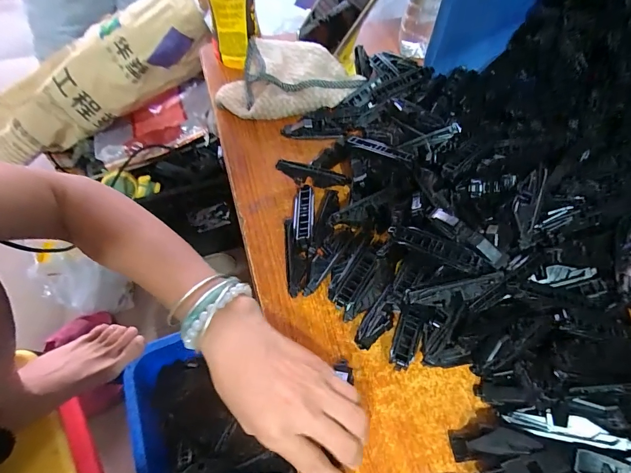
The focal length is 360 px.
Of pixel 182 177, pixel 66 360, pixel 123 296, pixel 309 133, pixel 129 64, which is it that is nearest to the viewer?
pixel 309 133

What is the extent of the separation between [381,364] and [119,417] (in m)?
0.778

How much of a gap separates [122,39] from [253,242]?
1.901 feet

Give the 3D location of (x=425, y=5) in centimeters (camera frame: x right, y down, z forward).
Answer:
(14.6, -30.6, 47.4)

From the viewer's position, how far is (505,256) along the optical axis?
0.297 m

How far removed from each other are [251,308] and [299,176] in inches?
6.88

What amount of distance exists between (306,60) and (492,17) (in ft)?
0.842

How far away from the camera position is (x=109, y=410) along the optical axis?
818 millimetres

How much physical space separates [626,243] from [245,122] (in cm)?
40.8

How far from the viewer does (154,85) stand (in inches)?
29.64

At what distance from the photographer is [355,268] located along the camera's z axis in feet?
1.095

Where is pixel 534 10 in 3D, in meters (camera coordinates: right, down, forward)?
(0.311, -0.322, 0.507)

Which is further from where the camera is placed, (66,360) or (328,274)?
(66,360)

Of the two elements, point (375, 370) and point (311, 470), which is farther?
point (375, 370)

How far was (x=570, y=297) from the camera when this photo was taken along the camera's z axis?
0.966ft

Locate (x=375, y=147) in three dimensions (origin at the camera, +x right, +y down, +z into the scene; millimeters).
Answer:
(63, -94, 376)

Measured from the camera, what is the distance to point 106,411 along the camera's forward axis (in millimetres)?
814

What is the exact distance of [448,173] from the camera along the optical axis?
34.8cm

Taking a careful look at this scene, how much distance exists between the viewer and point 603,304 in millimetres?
291

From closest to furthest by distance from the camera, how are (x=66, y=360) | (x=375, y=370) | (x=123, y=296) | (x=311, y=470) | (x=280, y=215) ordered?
(x=311, y=470)
(x=375, y=370)
(x=280, y=215)
(x=66, y=360)
(x=123, y=296)

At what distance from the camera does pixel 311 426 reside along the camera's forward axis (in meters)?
0.231

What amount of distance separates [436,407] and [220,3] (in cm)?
49.2

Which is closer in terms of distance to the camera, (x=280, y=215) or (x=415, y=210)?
(x=415, y=210)
